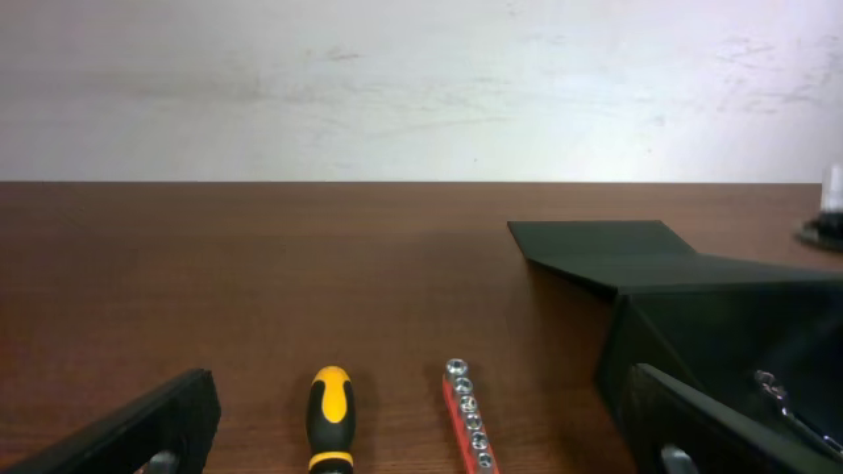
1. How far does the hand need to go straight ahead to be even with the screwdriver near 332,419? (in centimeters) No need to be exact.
10
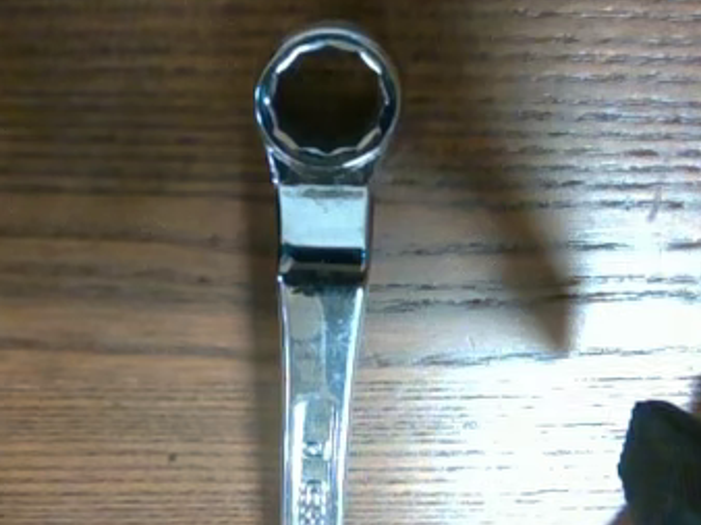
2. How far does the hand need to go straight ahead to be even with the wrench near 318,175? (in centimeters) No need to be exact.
1
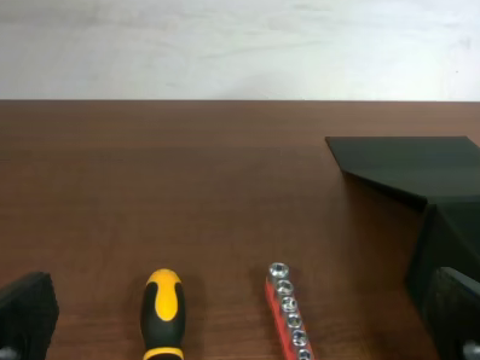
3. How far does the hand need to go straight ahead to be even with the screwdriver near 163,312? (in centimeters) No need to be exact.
11
